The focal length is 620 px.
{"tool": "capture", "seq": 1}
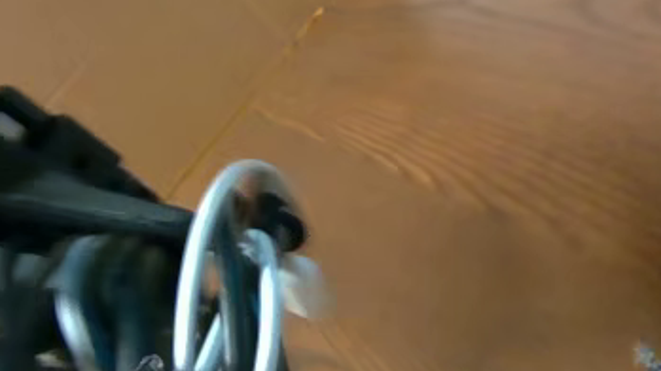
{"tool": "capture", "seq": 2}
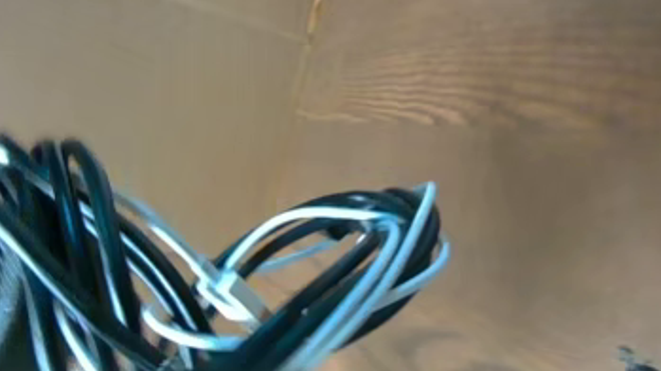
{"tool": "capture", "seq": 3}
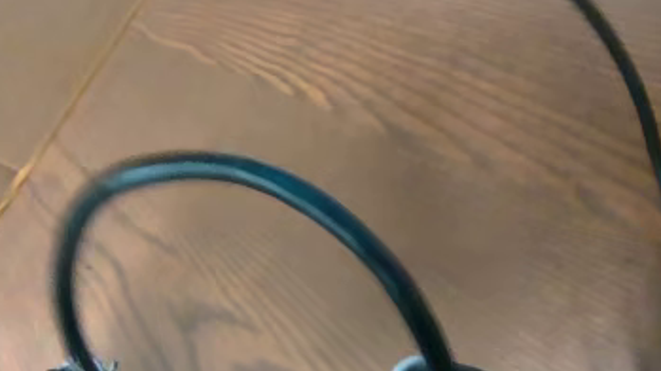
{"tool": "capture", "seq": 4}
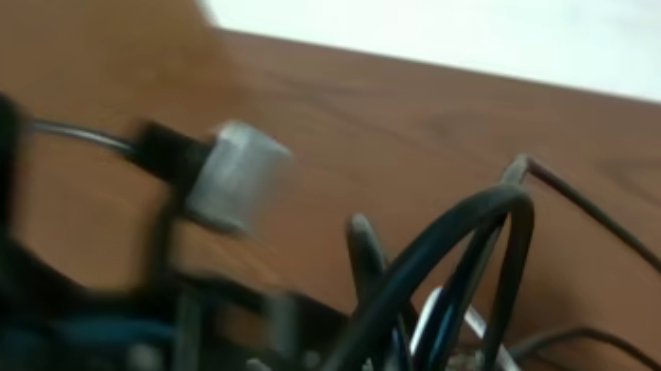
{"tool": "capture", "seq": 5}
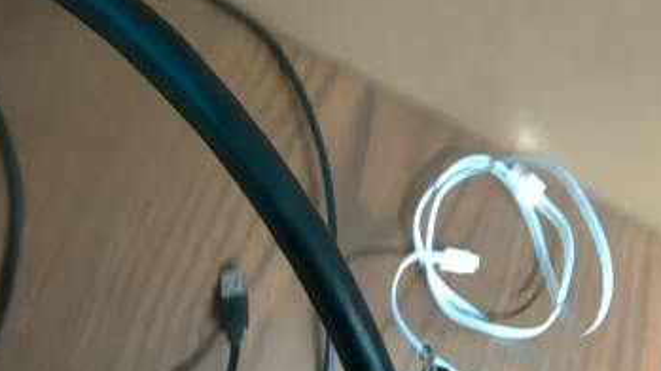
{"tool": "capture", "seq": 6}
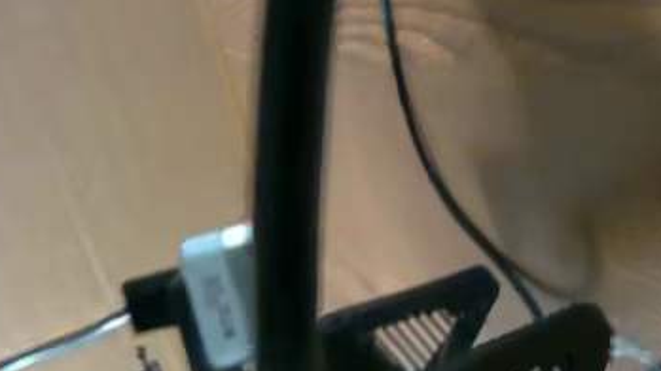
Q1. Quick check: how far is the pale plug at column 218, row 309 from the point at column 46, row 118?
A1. Approx. 60.0 centimeters

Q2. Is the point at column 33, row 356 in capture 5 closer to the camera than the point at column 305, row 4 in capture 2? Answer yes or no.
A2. Yes

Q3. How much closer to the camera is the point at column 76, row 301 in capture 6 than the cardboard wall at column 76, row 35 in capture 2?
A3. 15.8 centimeters

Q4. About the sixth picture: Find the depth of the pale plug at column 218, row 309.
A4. Approx. 19.2 centimeters

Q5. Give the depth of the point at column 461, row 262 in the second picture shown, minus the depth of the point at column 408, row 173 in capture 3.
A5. 8.2 centimeters

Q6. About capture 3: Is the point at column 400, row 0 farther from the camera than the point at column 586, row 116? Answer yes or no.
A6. Yes

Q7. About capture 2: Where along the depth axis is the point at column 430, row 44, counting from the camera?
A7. Approx. 65.6 centimeters

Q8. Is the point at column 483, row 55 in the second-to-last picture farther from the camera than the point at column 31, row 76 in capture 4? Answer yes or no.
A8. No

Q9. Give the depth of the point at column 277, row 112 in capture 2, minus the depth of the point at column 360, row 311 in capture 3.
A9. 61.1 centimeters

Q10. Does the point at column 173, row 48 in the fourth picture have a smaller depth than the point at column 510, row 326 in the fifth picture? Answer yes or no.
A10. No

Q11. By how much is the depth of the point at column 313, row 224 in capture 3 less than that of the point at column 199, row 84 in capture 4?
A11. 43.1 centimeters

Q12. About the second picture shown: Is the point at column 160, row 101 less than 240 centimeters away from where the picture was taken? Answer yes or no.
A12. Yes

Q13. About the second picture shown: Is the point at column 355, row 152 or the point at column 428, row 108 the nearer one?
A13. The point at column 428, row 108

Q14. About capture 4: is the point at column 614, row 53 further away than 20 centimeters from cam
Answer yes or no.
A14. Yes

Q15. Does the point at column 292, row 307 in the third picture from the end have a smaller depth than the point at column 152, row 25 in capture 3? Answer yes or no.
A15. Yes

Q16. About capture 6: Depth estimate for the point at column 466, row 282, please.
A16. Approx. 26.6 centimeters

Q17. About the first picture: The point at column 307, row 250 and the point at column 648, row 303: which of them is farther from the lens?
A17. The point at column 307, row 250

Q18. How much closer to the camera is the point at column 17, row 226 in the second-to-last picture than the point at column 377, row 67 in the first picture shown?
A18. 52.3 centimeters

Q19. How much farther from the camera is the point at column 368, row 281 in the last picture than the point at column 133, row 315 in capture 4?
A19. 28.9 centimeters

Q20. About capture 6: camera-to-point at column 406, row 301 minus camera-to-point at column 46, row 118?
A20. Approx. -44.9 centimeters

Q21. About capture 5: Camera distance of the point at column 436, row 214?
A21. Approx. 36.4 centimeters

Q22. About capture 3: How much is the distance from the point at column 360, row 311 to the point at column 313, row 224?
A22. Approx. 9.3 centimeters

